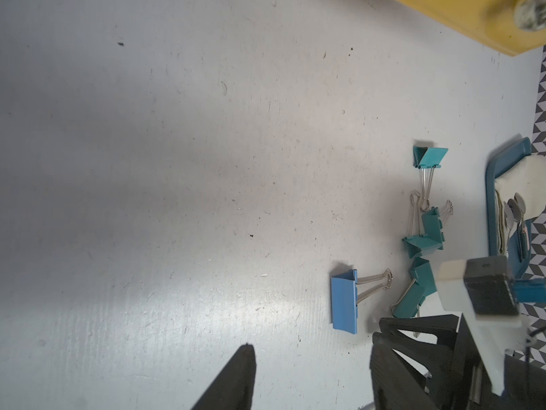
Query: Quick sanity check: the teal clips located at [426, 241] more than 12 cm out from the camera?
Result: Yes
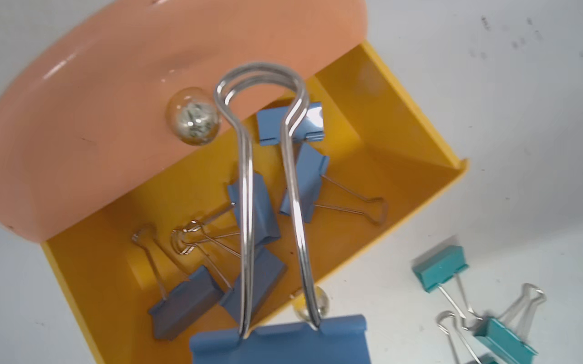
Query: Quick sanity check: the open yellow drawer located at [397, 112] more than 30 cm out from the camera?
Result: No
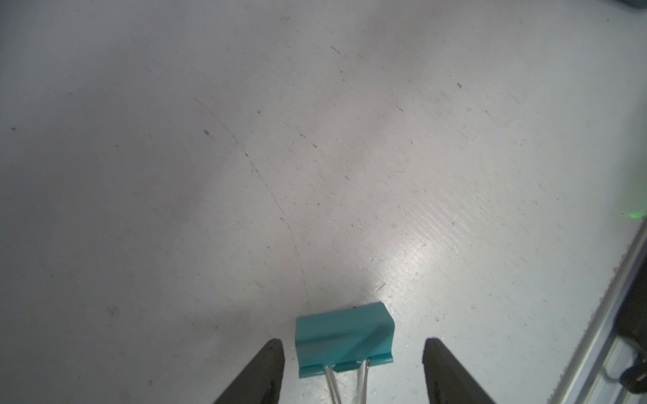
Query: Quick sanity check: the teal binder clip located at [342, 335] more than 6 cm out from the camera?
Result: Yes
